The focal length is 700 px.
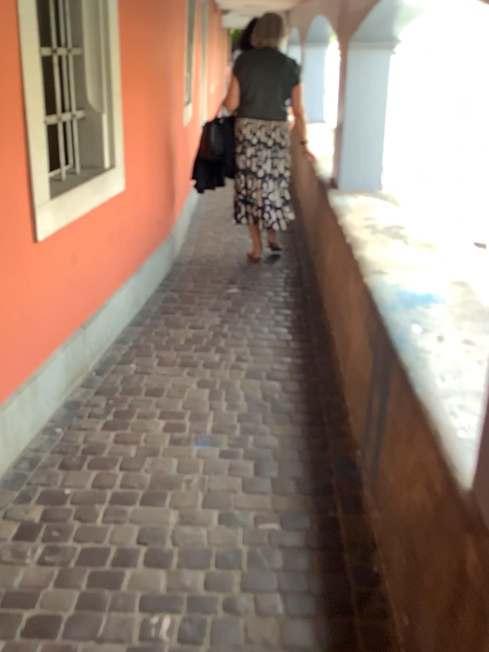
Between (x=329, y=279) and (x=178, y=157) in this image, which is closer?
(x=329, y=279)

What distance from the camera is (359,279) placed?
9.83 ft

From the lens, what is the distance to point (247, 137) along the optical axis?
178 inches

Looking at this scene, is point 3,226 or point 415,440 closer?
point 415,440

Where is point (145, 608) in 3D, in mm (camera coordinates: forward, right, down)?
(1944, -271, 769)

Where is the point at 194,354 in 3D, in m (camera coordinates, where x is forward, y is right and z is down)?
(3.42, -0.25, 0.14)

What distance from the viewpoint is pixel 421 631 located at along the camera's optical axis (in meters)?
1.66

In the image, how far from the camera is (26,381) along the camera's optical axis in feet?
8.49

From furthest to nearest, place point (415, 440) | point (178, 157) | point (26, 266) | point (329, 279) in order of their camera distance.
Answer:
point (178, 157) > point (329, 279) > point (26, 266) > point (415, 440)

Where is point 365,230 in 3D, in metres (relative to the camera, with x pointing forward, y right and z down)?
(3.40, 0.60, -0.47)

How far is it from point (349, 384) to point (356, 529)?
796 mm

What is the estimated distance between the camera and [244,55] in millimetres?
4366

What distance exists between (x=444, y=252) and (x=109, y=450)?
5.41 feet

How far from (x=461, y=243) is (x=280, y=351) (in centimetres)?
101

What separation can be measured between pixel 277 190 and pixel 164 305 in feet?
3.84

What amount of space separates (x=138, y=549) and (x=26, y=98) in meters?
1.56

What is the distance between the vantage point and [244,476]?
99.1 inches

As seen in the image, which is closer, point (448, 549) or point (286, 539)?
point (448, 549)

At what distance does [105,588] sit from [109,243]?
5.97 feet

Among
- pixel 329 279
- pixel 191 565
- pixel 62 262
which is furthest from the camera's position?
pixel 329 279

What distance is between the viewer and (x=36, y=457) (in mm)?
2573

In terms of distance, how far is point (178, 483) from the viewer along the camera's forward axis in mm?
2470

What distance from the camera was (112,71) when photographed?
10.3 ft
